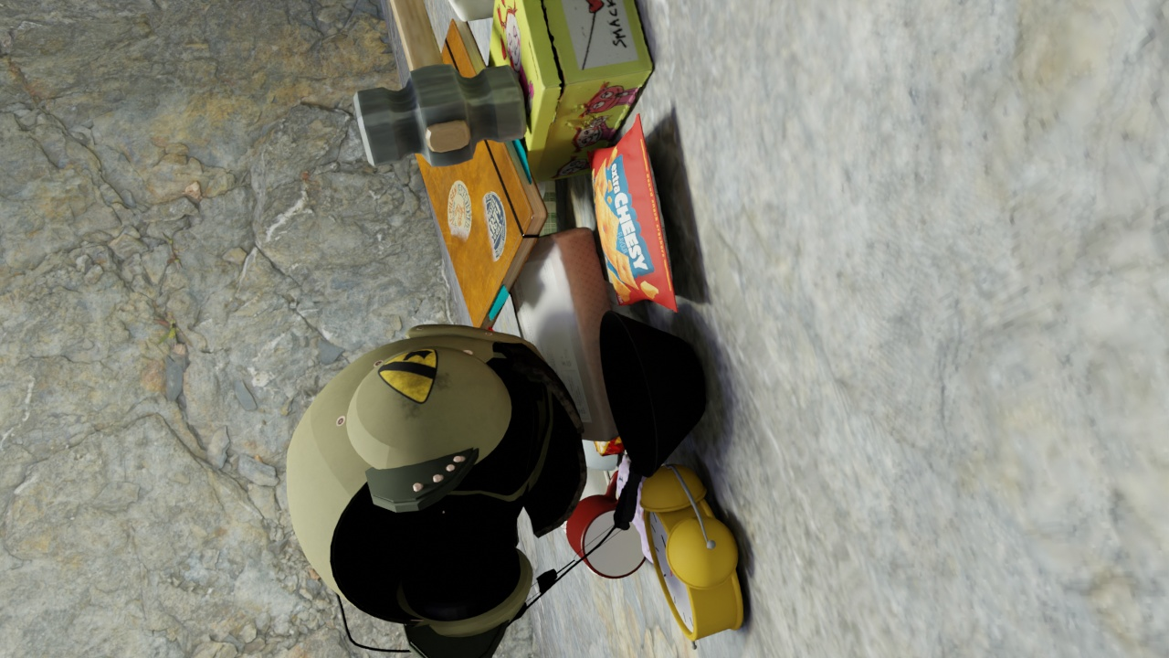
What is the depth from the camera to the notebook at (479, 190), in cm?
73.5
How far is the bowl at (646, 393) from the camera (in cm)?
61.5
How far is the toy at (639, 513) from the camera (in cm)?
78.3
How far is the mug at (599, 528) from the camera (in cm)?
88.9
